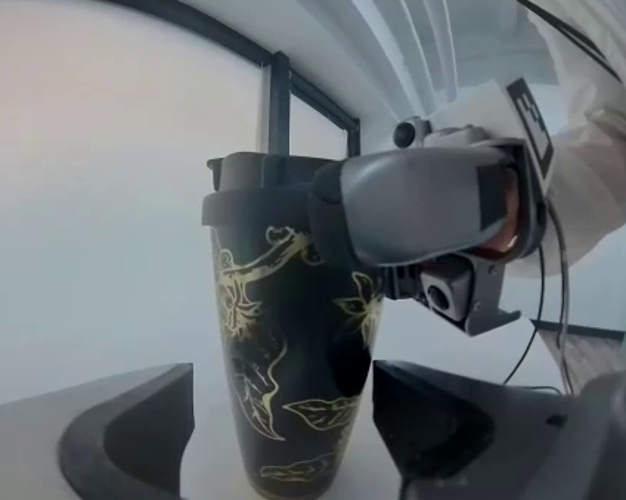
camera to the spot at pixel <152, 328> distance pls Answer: 622 millimeters
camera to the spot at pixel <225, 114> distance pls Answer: 807 millimeters
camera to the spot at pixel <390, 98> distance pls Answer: 1540 millimeters
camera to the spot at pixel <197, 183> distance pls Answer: 739 millimeters
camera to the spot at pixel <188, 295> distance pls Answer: 735 millimeters
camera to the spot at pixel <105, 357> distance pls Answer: 479 millimeters
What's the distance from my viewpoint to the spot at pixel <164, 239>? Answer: 652 millimeters
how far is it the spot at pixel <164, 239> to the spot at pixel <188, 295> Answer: 228 millimeters
